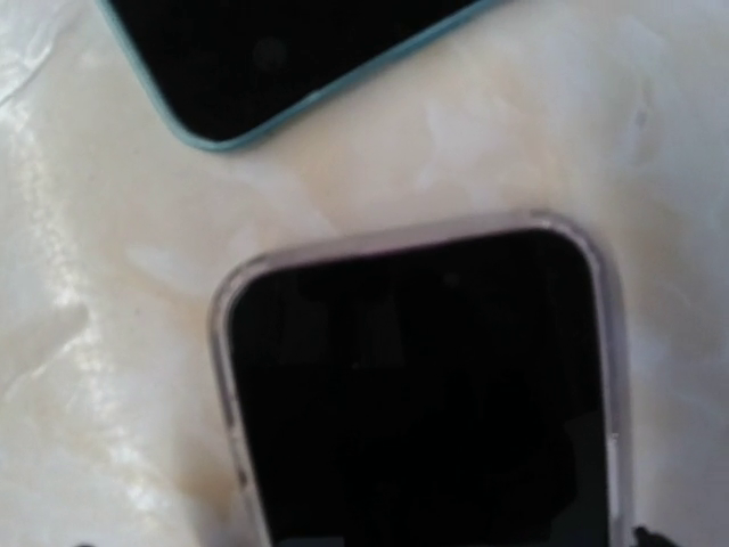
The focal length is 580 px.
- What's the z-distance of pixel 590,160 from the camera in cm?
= 11.5
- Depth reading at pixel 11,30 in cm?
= 10.8
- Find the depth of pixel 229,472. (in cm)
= 11.8
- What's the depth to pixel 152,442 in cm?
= 11.7
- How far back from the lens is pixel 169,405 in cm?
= 11.6
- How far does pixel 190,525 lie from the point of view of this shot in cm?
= 11.9
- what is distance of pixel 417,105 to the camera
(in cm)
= 11.3
